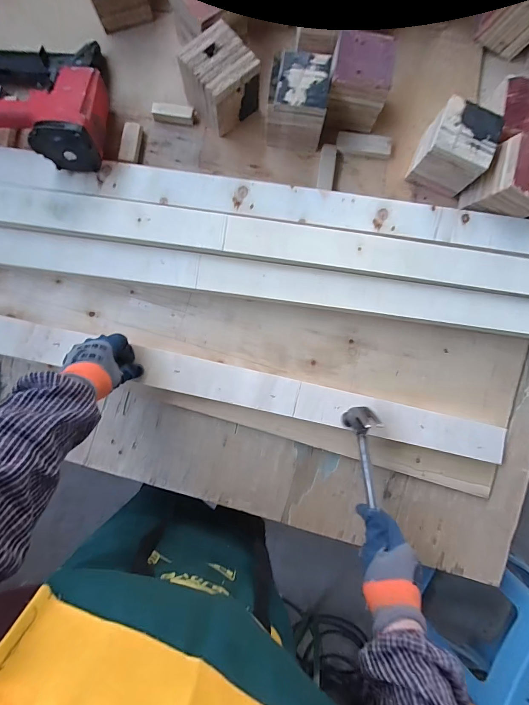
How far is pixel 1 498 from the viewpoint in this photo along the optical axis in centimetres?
28.6

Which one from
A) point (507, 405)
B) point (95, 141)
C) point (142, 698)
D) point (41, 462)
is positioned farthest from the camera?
point (507, 405)

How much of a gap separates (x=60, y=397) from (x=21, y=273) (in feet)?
0.964

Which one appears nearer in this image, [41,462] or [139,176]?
[41,462]

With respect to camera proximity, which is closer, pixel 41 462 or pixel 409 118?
pixel 41 462

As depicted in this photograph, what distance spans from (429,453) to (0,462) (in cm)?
56.5

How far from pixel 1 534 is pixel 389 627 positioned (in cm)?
37.9

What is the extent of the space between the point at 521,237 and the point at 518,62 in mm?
355

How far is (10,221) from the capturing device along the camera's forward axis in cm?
51.0

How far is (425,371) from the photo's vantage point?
55.5 centimetres

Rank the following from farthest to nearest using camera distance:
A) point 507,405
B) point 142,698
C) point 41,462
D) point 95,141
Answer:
point 507,405 > point 95,141 > point 41,462 > point 142,698

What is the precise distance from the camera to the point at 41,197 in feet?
1.668

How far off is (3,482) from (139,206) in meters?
0.409

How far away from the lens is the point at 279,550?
1114 mm

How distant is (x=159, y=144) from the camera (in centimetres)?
56.3

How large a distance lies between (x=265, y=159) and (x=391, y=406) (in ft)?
1.523

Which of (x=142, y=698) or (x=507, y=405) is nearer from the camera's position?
(x=142, y=698)

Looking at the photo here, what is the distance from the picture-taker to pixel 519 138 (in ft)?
1.603

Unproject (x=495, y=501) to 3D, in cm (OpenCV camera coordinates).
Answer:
(38.9, 25.2, 56.3)

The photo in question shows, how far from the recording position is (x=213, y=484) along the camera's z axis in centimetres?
56.0

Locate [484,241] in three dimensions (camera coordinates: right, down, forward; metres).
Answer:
(0.357, -0.181, 0.544)

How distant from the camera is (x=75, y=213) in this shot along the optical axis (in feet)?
1.683

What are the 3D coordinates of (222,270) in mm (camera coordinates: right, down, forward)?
(-67, -130, 531)
